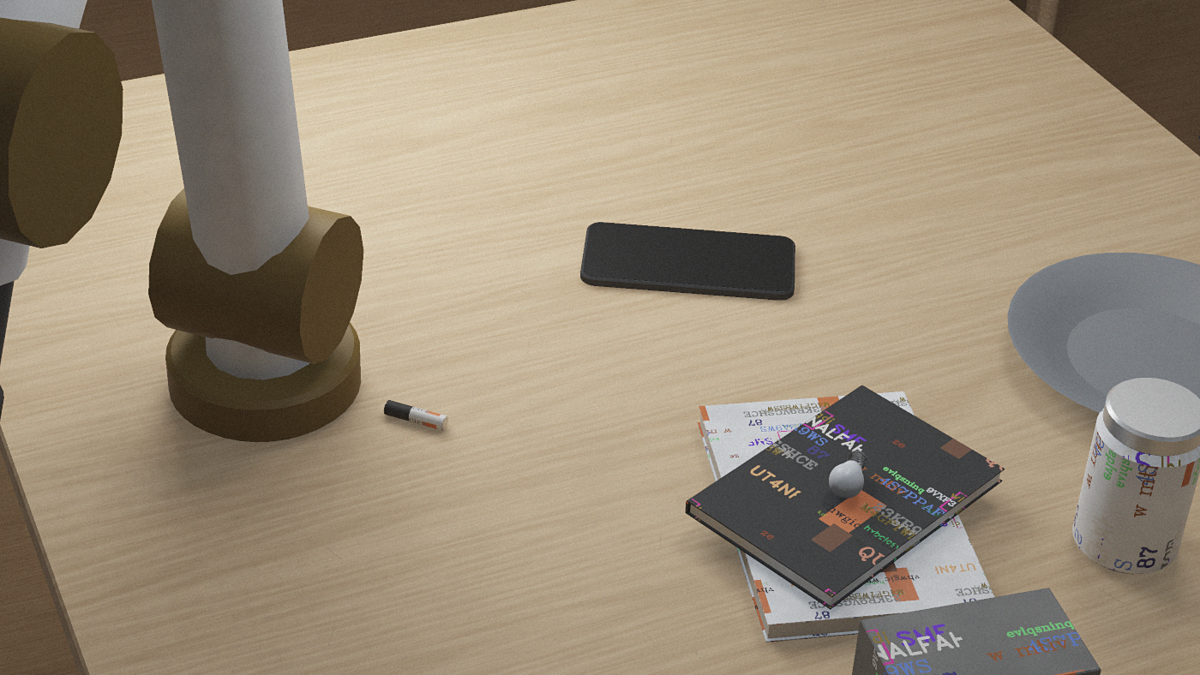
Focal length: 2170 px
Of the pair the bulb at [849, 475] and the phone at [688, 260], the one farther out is the phone.
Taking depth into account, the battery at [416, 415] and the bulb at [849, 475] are 0.30 m apart.
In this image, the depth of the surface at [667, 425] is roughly 1.49 m.
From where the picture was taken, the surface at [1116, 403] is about 1.34 m away.
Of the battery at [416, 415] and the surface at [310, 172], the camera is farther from the surface at [310, 172].
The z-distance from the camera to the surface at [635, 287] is 1.61 m.
